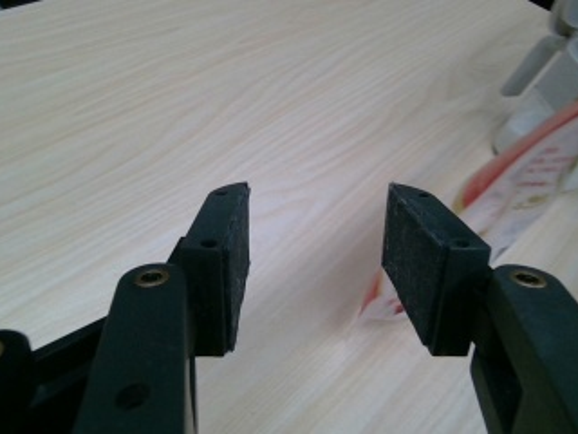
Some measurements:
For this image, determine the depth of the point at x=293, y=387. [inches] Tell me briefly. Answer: 8.8 inches.
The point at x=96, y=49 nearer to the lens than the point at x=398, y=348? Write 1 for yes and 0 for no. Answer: 0
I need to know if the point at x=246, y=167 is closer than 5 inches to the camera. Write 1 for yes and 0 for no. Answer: 0
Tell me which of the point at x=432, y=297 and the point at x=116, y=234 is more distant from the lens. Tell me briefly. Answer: My answer is the point at x=116, y=234.
